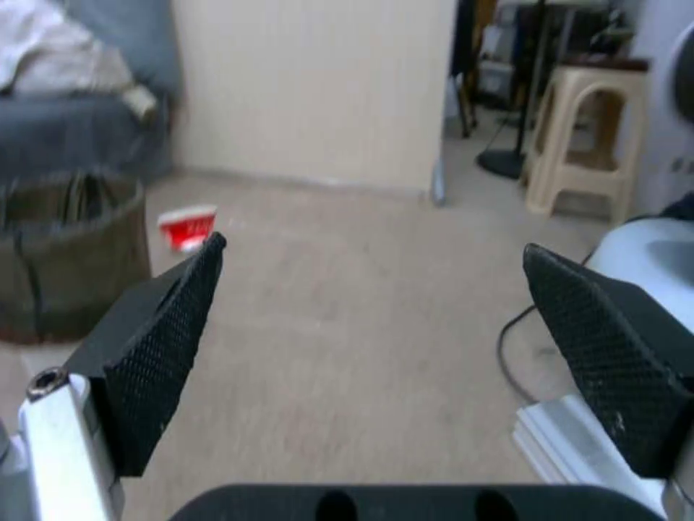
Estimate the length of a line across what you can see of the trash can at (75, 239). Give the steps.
True span ≈ 27.5 cm
Edges: (75, 173), (75, 339)
Apparent span = 339 − 173 = 166 px
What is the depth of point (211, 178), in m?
1.568
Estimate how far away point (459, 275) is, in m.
1.024
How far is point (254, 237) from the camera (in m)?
1.146
